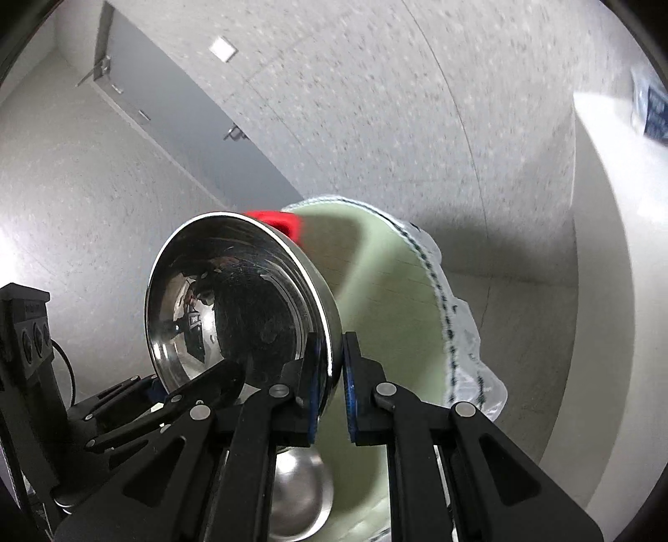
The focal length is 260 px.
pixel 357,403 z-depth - 7 centimeters
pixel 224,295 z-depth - 17 centimeters
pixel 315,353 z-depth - 10 centimeters
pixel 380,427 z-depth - 7 centimeters
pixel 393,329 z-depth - 22 centimeters
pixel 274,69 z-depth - 59 centimeters
